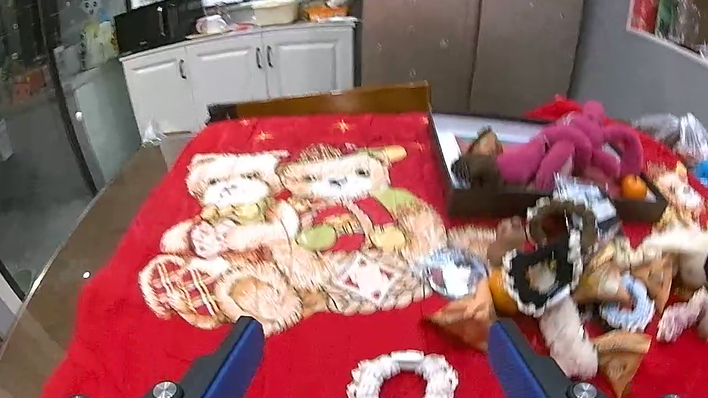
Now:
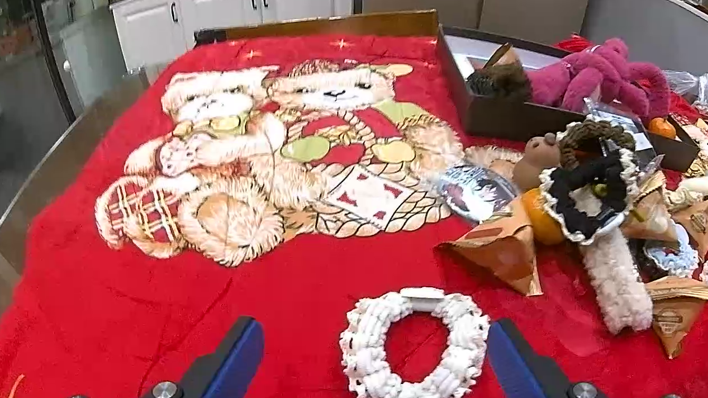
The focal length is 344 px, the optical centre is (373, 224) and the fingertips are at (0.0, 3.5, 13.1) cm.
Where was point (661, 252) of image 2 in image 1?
[615, 309]
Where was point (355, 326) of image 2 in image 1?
[358, 380]
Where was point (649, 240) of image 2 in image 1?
[603, 301]
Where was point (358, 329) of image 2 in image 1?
[360, 383]
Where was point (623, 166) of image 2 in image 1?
[571, 250]
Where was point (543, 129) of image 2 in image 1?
[516, 206]
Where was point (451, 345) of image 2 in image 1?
[427, 393]
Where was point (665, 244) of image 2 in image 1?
[619, 302]
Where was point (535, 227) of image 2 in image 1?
[495, 304]
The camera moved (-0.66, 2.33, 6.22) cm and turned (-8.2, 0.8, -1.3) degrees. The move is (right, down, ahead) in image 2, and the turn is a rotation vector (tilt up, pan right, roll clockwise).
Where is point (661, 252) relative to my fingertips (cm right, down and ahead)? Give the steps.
Same point in image 1: (615, 309)
Lens distortion: too large to triangulate
Depth ≈ 18.0 cm
Right of the camera ≈ 20.6 cm
Down from the camera ≈ 2.0 cm
Offset = (right, down, depth) - fingertips = (20.6, 2.0, 18.0) - (0.0, 3.5, 13.1) = (20.6, -1.5, 4.9) cm
Between the fingers? no
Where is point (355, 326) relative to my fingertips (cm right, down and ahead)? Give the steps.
Same point in image 1: (358, 380)
Lens distortion: small
With the camera's turn undone = (358, 380) rotated by (8.2, -0.8, 1.3) degrees = (351, 324)
Parallax in x = 351 - 355 = -4 px, too small to triangulate
Depth ≈ 14.6 cm
Right of the camera ≈ -0.8 cm
Down from the camera ≈ 4.5 cm
Offset = (right, down, depth) - fingertips = (-0.8, 4.5, 14.6) - (0.0, 3.5, 13.1) = (-0.8, 1.0, 1.5) cm
Between the fingers? maybe
